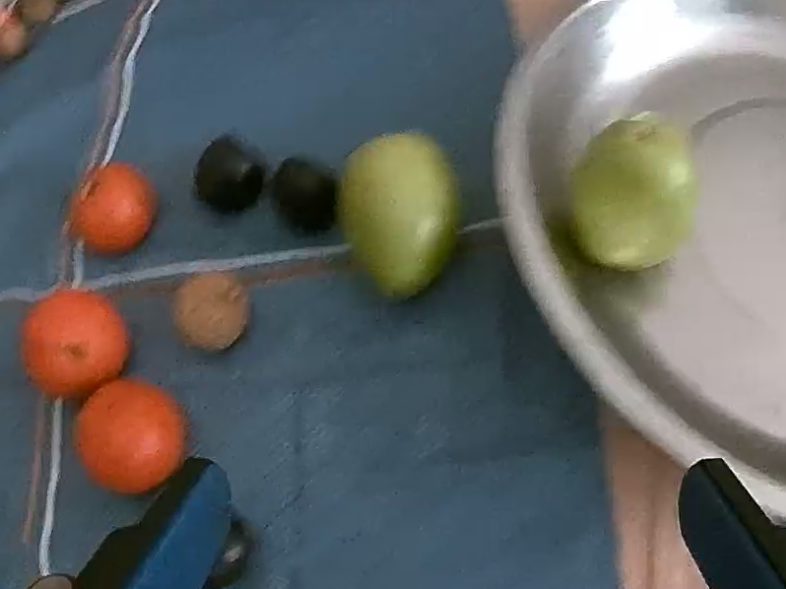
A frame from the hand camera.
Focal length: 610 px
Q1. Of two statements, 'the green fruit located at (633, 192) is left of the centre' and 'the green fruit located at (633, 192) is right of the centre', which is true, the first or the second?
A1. the second

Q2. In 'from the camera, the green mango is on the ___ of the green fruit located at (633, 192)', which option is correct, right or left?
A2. left

